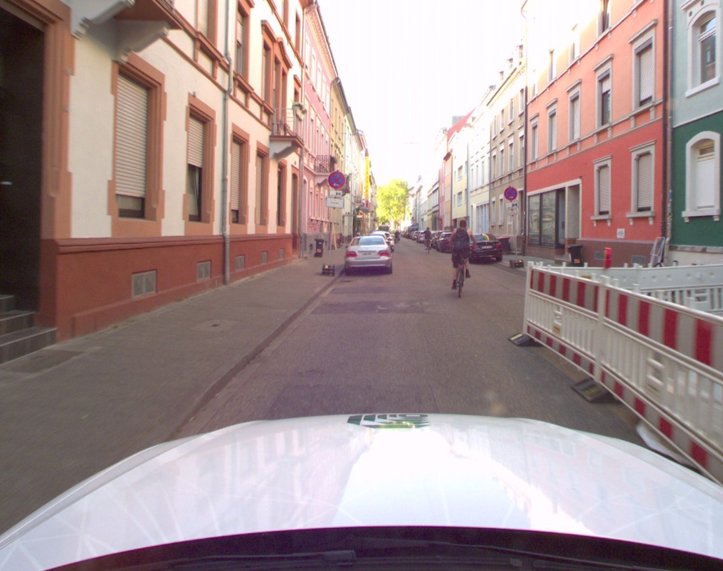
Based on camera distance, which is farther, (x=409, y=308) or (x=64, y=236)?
(x=409, y=308)

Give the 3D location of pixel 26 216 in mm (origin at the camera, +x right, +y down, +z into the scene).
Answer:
(-3993, -833, 5977)

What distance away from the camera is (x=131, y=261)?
768 centimetres

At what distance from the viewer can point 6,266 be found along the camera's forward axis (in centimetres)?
602

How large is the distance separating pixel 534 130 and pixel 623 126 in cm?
1070

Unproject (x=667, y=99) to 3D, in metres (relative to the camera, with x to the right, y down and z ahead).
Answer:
(8.72, -5.21, 13.16)

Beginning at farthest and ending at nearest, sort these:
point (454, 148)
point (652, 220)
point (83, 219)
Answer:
point (454, 148) > point (652, 220) > point (83, 219)

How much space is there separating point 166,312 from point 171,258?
3.96ft

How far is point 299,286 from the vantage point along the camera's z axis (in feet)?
41.1

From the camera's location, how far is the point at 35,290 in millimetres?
6060

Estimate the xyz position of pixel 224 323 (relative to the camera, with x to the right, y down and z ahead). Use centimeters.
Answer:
(-207, 53, 766)

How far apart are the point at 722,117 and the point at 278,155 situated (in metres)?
13.1

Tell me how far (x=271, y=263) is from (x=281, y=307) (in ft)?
24.9

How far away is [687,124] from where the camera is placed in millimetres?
12332

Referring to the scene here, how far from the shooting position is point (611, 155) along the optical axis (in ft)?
54.7

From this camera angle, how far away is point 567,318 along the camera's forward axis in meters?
5.46

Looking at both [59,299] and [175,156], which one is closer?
[59,299]

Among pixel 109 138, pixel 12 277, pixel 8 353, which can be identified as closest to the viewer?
pixel 8 353

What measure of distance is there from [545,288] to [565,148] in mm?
17727

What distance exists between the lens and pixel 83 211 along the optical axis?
6490 mm

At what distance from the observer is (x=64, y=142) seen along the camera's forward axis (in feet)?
19.6

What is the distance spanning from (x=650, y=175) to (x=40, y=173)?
15.5m

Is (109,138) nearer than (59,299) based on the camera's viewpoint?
No
